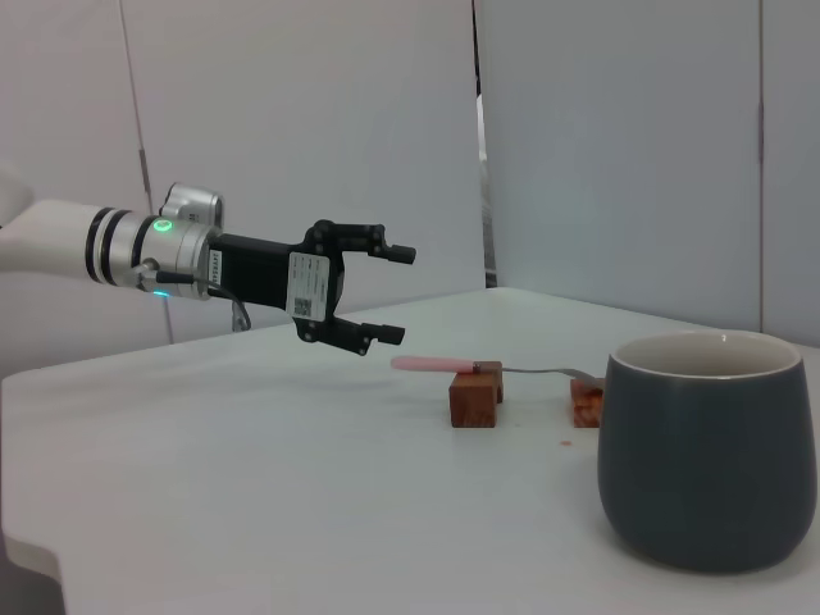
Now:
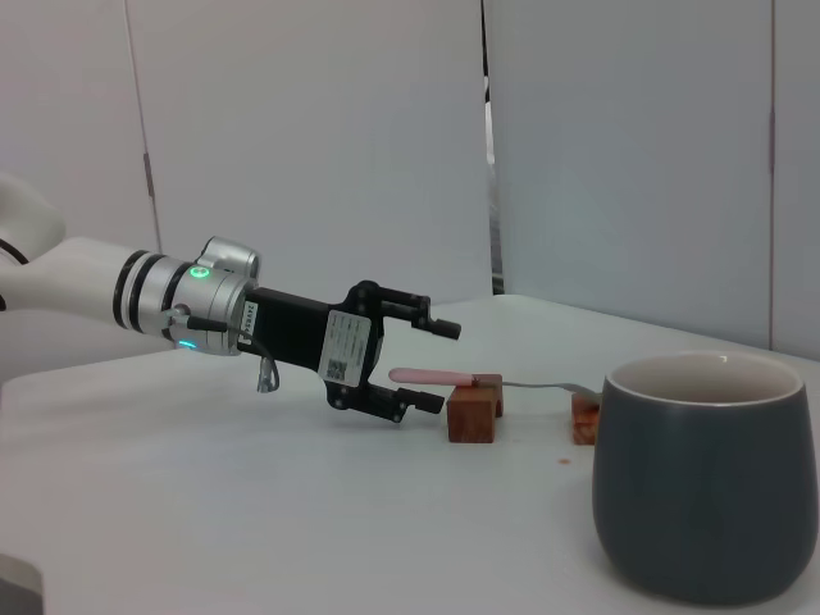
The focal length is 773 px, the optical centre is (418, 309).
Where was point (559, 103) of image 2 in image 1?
[551, 97]
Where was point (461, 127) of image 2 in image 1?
[454, 122]
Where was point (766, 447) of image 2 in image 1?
[768, 417]
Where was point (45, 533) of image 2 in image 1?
[57, 519]
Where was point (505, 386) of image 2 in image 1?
[505, 372]
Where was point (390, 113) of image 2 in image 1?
[383, 108]
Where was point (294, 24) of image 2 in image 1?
[288, 21]
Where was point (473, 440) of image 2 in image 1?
[475, 424]
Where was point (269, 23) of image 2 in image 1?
[264, 19]
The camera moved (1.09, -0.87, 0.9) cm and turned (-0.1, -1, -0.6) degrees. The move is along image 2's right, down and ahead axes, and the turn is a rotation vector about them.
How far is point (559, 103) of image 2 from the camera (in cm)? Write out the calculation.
Same point in image 1: (551, 97)
Lens distortion: small
Corrected for the turn = (551, 97) rotated by (0.1, 1, 0.6) degrees = (567, 96)
Parallax in x = 567 - 559 = 8 px, too small to triangulate
Estimated depth ~ 85.8 cm
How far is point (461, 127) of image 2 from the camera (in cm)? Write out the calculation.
Same point in image 1: (454, 122)
Lens distortion: small
Corrected for the turn = (454, 122) rotated by (0.1, 1, 0.6) degrees = (470, 121)
Parallax in x = 470 - 461 = 9 px, too small to triangulate
Estimated depth ~ 94.6 cm
